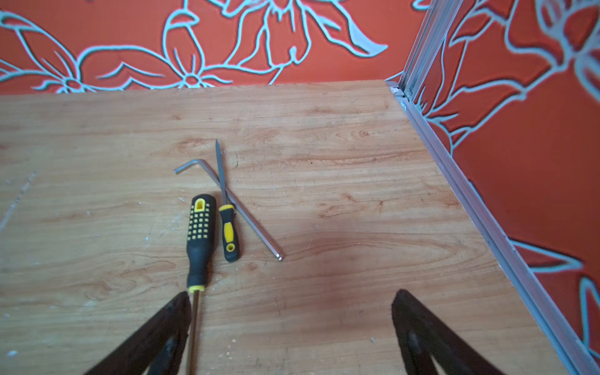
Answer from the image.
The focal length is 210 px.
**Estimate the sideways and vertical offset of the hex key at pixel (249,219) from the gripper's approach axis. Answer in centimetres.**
Move 4.9 centimetres to the left and 5.9 centimetres down.

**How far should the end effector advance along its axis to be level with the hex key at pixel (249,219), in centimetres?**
13.9 centimetres along the approach axis.

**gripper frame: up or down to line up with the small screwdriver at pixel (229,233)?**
Move down.

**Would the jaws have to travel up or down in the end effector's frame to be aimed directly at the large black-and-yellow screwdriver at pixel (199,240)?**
It's down in the gripper's frame.

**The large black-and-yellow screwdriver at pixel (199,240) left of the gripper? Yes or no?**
Yes.

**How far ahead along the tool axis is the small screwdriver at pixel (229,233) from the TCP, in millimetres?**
Around 116 millimetres to go.

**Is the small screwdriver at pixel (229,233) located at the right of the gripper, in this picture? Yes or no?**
No.

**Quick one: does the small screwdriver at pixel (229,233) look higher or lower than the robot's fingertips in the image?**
In the image, the small screwdriver at pixel (229,233) appears higher than the robot's fingertips.

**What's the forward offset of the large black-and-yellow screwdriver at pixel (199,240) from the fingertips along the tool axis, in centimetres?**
10.3 centimetres more.

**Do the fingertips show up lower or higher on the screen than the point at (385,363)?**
In the picture, the fingertips appear higher than the point at (385,363).

